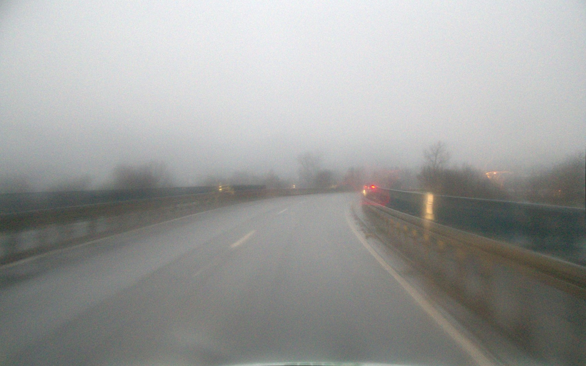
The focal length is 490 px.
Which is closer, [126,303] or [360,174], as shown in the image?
[126,303]

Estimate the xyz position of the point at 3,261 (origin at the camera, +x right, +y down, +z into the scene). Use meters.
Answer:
(-5.23, 1.38, 8.75)

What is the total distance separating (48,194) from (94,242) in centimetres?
334

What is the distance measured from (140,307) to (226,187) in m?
24.9

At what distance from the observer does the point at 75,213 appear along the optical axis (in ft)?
42.3

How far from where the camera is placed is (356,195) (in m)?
29.2

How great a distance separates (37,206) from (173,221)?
5.68 m

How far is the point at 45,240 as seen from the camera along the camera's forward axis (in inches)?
469

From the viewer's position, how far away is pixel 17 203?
12424 mm

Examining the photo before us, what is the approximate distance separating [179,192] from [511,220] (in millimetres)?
19957

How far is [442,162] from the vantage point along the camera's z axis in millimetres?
10465

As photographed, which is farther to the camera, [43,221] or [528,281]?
[43,221]

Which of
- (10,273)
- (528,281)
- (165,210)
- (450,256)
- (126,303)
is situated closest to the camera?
(126,303)

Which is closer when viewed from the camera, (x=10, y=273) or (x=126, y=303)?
(x=126, y=303)

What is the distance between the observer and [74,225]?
525 inches

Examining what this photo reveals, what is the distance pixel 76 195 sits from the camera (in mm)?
15509

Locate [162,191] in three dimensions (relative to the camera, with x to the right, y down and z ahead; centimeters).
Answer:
(-651, 55, 2367)

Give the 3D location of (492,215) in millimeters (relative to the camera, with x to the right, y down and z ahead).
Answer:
(4038, 691, 10212)

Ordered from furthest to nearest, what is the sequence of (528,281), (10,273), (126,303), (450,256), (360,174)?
(360,174) → (450,256) → (10,273) → (528,281) → (126,303)

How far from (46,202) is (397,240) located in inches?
381

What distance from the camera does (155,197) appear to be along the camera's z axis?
22714mm

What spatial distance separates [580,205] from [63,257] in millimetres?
9101

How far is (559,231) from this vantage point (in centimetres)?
747
